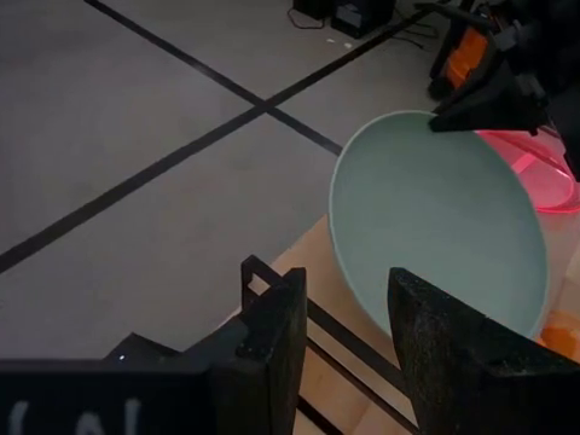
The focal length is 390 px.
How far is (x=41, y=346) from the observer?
126.2cm

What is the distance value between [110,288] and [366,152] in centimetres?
133.4

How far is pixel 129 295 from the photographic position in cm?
139.6

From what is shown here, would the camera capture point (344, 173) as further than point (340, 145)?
No

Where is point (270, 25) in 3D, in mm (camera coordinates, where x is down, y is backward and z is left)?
(-1349, -2779, 136)

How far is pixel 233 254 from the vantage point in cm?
154.3

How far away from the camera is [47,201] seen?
1628 millimetres

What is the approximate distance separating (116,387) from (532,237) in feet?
1.187

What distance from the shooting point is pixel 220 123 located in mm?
2045

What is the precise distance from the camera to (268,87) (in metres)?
2.291

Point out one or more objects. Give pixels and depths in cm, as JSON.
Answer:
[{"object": "green plate", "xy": [436, 224], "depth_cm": 32.9}]

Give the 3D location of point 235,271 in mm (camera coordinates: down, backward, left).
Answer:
(203, -1495, 204)

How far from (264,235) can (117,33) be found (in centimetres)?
178.7

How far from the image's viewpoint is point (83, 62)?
2.274m

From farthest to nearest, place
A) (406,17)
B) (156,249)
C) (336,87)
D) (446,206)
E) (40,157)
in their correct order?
(406,17) > (336,87) > (40,157) > (156,249) > (446,206)

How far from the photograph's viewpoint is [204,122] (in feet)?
6.691

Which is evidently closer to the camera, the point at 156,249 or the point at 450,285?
the point at 450,285

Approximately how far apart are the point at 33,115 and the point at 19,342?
3.842 ft
